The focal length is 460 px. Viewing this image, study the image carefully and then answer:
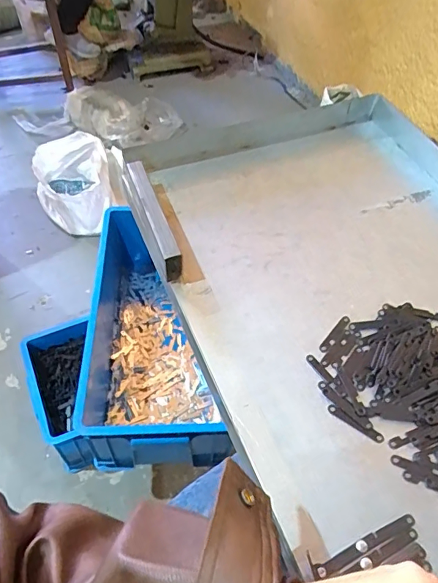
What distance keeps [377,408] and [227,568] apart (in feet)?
0.74

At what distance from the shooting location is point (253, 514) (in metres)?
0.28

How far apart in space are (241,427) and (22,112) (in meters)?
2.52

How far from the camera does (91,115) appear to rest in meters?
2.19

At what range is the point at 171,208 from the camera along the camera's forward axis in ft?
1.89

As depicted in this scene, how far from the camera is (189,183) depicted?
0.62 meters

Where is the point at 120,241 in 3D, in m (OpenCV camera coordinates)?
(-0.261, -0.134, 1.223)

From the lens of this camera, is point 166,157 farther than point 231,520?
Yes

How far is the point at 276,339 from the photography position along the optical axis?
0.46 meters

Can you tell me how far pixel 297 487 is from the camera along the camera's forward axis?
0.37 m

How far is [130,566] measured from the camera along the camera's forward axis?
0.838 ft

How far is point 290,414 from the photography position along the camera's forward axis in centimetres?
40.9

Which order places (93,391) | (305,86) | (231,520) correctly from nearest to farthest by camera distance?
(231,520), (93,391), (305,86)

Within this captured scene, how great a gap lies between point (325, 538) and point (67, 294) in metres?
1.30

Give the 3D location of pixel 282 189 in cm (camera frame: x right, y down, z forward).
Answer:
(8.5, -13.6, 61.0)

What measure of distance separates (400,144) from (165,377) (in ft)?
2.32

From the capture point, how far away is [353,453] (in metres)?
0.39

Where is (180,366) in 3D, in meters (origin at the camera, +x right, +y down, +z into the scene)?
(-0.093, 0.180, 1.105)

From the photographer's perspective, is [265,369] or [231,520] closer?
[231,520]

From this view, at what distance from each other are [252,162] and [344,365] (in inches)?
13.43

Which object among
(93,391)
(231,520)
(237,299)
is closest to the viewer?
(231,520)

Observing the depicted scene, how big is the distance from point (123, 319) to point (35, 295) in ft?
1.58

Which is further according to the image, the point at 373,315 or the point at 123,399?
the point at 123,399
